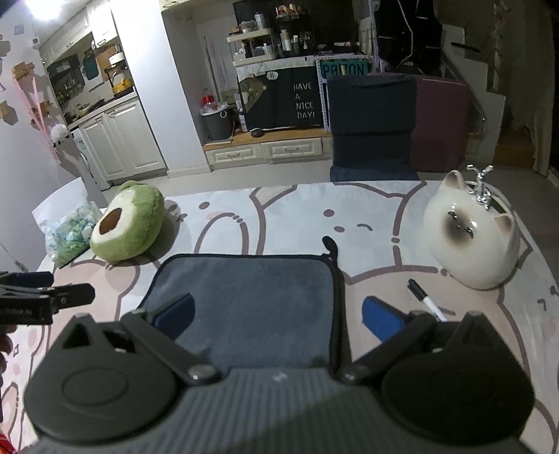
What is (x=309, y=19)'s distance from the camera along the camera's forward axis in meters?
1.422

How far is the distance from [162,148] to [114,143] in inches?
23.77

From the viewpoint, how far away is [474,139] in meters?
1.634

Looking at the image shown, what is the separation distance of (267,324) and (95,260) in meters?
0.439

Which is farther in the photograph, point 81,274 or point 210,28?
point 210,28

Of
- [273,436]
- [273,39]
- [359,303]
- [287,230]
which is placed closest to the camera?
[273,436]

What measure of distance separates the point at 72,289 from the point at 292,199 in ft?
1.348

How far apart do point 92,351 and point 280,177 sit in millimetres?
1977

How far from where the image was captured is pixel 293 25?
1428 mm

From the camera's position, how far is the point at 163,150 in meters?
2.118

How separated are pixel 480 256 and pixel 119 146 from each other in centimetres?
279.7

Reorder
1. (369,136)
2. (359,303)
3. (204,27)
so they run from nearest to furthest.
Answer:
(359,303) → (369,136) → (204,27)

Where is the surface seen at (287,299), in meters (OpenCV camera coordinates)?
(0.010, 0.082, 0.340)

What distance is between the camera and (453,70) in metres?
1.267

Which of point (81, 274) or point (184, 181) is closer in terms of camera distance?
point (81, 274)

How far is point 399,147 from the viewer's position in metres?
1.035

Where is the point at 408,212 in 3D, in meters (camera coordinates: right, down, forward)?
(0.234, -0.046, 0.428)

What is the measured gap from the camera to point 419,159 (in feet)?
5.425

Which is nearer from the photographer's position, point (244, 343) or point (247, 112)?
point (244, 343)

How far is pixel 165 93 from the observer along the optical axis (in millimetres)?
1703

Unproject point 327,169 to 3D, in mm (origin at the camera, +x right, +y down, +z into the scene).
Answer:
(370, -533, 1952)

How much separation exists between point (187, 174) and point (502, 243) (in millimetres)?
2409

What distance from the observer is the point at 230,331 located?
0.310 metres
